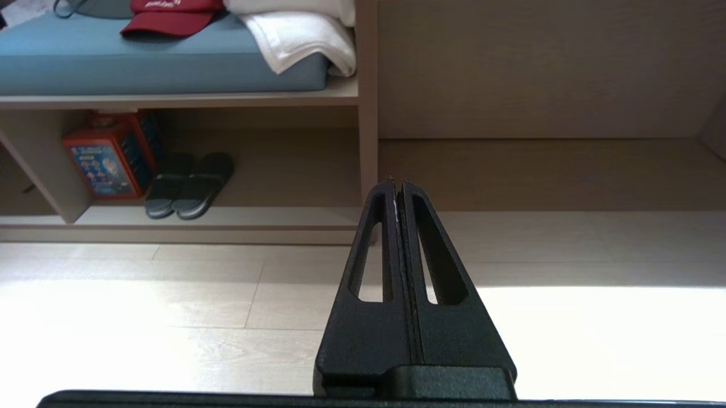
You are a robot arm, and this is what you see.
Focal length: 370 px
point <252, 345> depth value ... 0.79 metres.
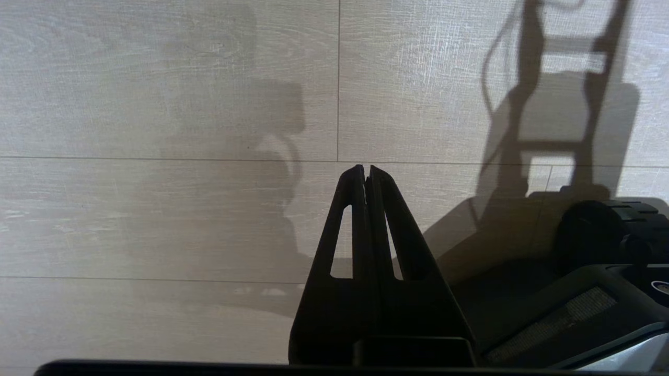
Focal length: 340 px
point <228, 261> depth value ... 0.51 metres.
